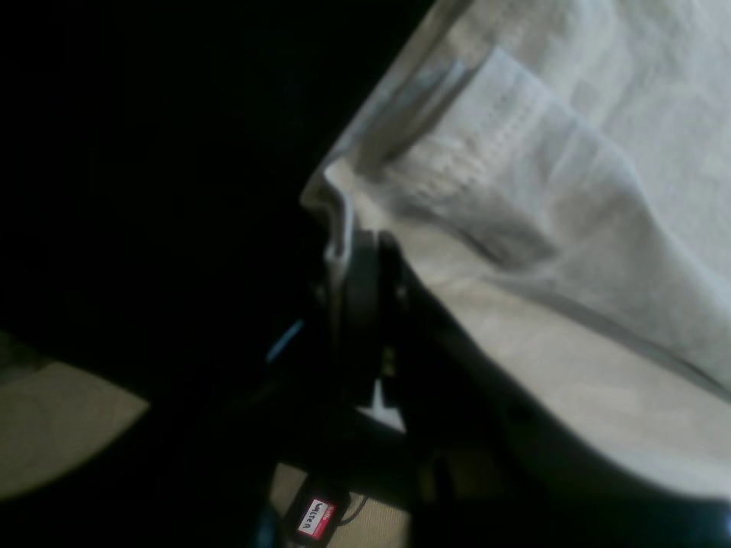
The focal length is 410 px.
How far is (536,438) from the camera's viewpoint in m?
0.060

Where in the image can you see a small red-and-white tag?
[317,520]

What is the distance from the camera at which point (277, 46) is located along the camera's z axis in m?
0.114

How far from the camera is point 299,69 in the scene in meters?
0.117

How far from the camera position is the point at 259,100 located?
0.378 ft

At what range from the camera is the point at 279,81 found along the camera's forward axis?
11.6 centimetres

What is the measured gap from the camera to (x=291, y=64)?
11.6 cm
